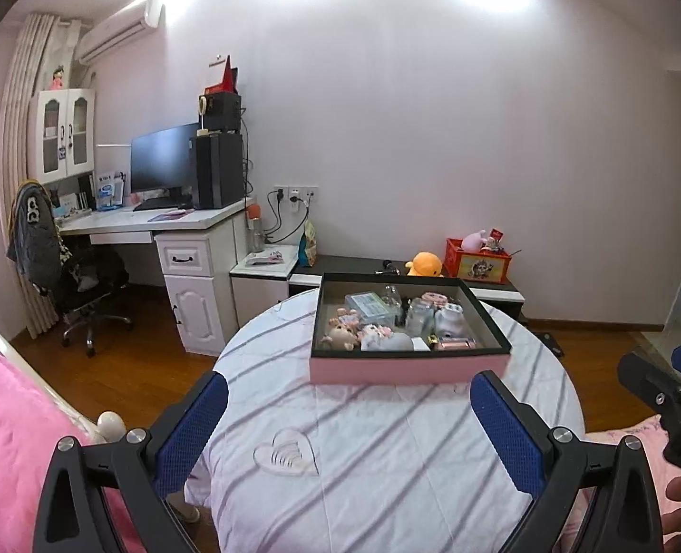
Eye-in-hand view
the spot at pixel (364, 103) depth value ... 1326 millimeters
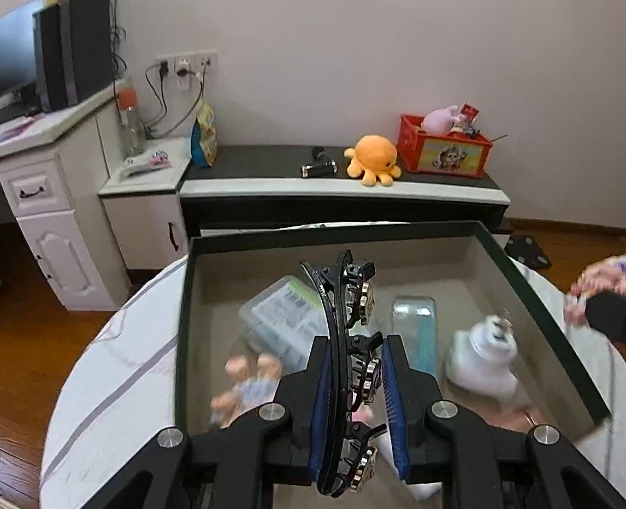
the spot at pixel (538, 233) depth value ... 1645 millimeters
